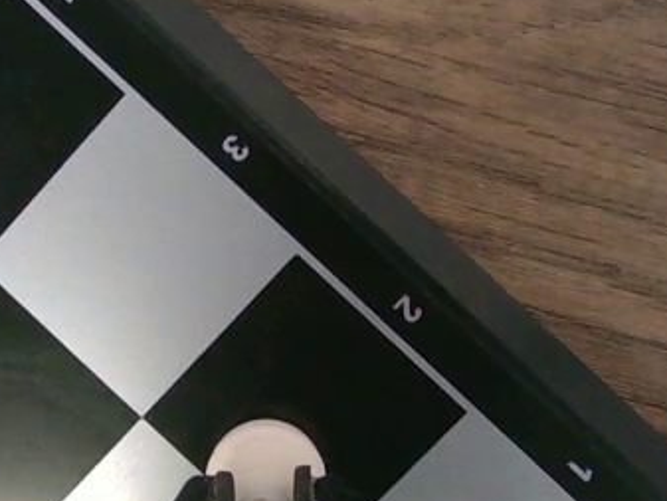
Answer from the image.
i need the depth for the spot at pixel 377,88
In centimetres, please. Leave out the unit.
11.9
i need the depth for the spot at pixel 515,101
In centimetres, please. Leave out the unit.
12.0
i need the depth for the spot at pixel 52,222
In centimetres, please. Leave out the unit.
10.3
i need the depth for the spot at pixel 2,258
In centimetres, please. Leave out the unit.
10.3
